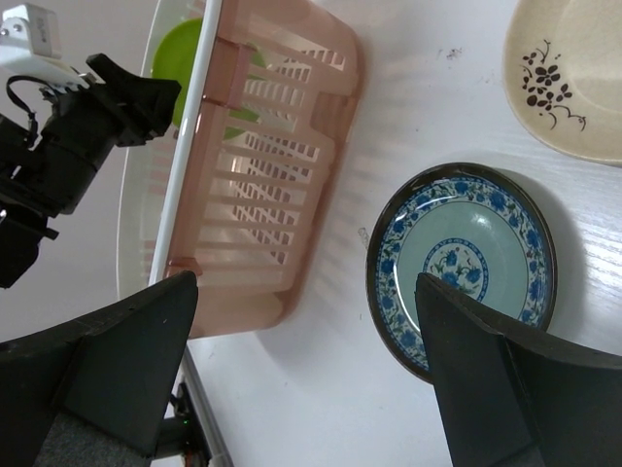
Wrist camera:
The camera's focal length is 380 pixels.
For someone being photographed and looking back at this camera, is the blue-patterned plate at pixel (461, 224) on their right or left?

left

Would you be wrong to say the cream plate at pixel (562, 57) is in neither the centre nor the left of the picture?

no

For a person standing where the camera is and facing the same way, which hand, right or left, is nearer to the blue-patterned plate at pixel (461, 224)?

right

